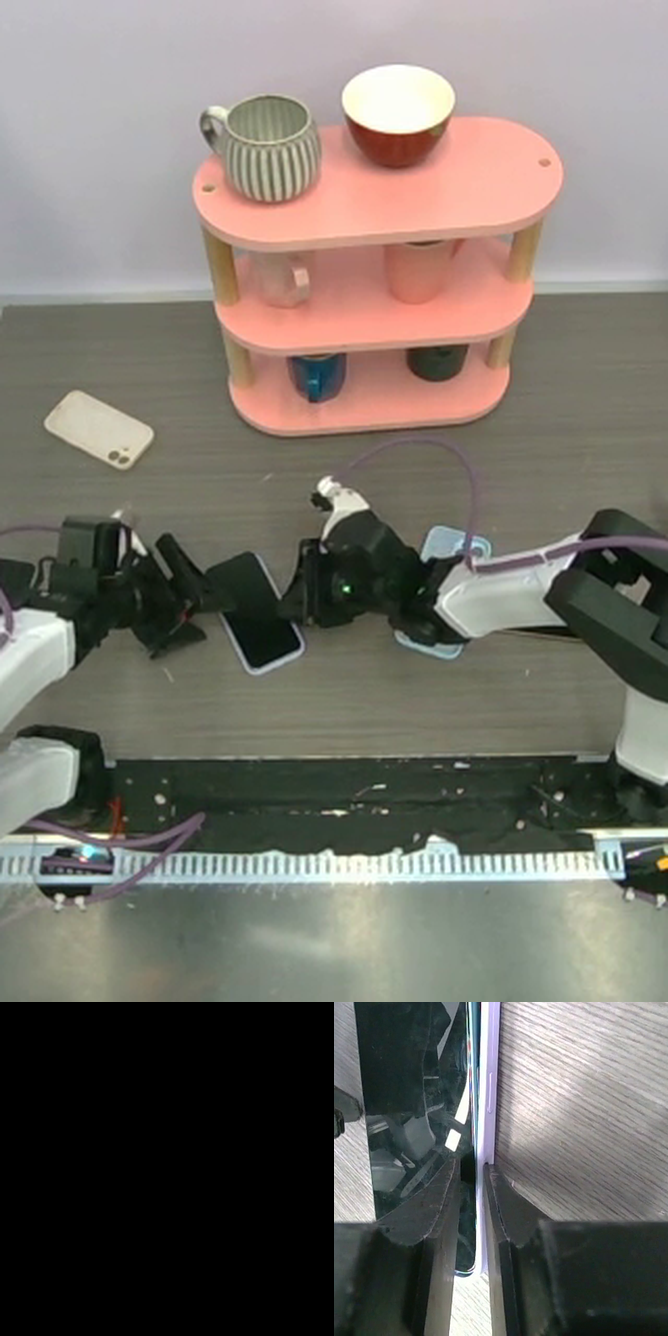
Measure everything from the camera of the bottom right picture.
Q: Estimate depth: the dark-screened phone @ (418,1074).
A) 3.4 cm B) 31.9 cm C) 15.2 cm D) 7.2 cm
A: C
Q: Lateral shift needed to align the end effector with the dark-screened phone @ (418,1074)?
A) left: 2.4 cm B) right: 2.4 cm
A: A
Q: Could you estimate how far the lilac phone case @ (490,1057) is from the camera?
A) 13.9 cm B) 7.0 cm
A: A
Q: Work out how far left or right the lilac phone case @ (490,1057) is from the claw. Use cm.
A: Right: 0.8 cm
